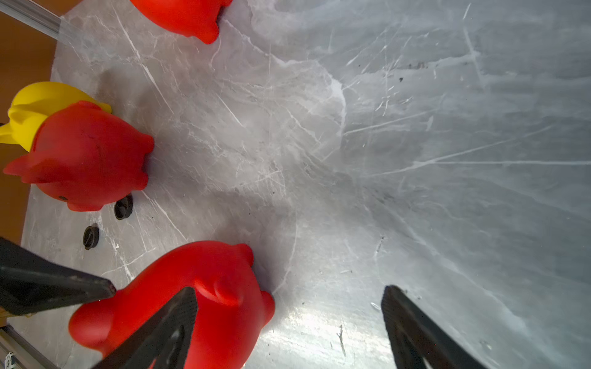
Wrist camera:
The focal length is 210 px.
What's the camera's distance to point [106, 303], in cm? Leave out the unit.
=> 13.9
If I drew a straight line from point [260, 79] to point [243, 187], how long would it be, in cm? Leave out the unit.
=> 11.5
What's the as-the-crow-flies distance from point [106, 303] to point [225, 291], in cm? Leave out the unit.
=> 7.9
